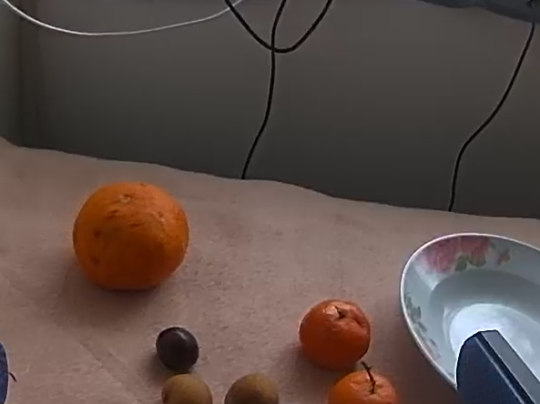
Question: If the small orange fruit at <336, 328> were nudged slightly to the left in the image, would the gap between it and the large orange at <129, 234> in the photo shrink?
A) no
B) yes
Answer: B) yes

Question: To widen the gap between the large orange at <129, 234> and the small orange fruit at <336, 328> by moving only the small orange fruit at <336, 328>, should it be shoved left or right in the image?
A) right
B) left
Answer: A) right

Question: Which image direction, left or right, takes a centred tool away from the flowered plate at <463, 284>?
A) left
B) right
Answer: A) left

